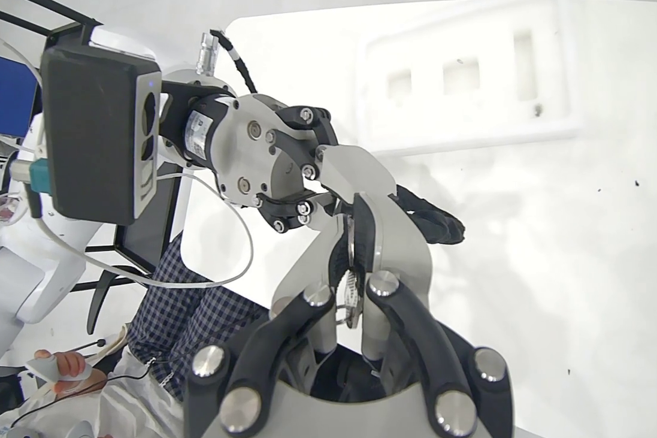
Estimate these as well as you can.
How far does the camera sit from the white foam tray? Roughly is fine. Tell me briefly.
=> 0.41 m from the camera.
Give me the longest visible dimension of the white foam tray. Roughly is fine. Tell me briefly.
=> I'd put the white foam tray at 0.31 m.
